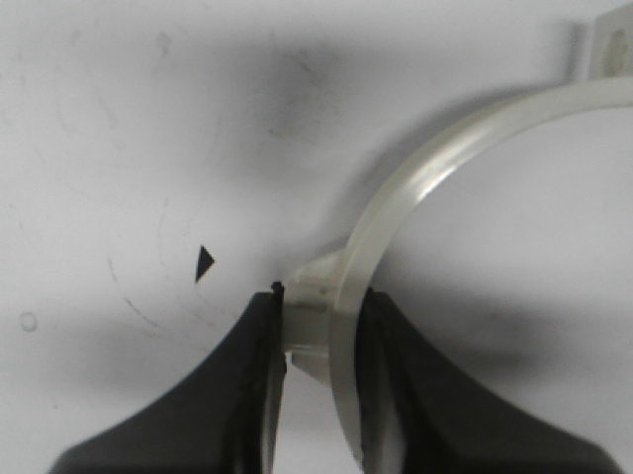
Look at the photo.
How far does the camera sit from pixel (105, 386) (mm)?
142 millimetres
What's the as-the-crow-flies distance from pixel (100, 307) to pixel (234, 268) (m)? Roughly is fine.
0.04 metres
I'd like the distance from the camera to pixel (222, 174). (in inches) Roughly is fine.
5 inches
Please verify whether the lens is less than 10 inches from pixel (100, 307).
yes
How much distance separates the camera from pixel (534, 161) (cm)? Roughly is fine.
13 centimetres
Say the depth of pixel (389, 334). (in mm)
99 millimetres
